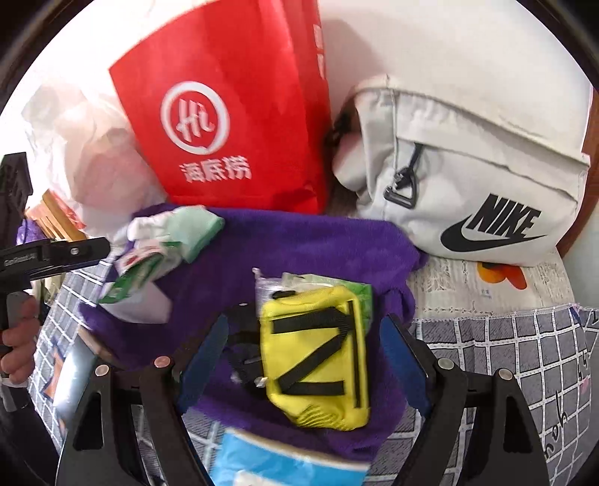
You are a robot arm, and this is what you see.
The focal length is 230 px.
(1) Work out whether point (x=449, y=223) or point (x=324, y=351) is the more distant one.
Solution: point (x=449, y=223)
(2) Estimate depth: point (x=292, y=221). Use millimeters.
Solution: 248 mm
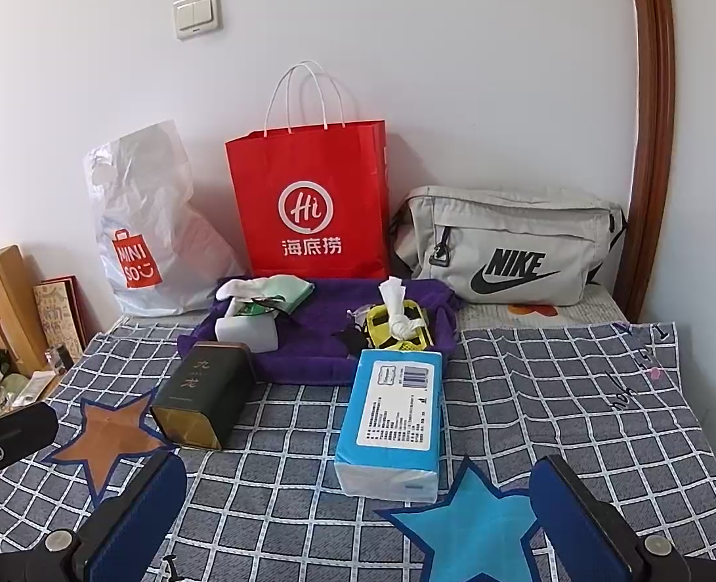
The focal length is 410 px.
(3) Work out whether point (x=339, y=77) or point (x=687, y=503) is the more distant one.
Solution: point (x=339, y=77)
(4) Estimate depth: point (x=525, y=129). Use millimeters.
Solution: 632 mm
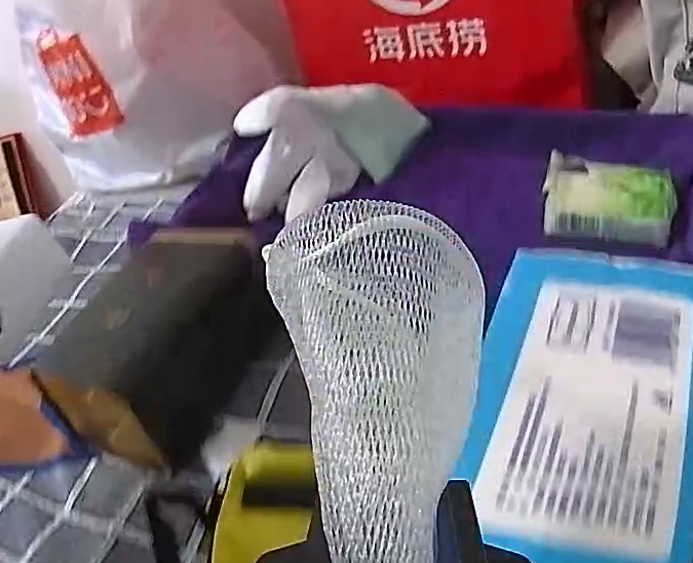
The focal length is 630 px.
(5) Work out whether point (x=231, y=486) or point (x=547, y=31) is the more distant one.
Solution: point (x=547, y=31)
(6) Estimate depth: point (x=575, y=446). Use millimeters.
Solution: 189 mm
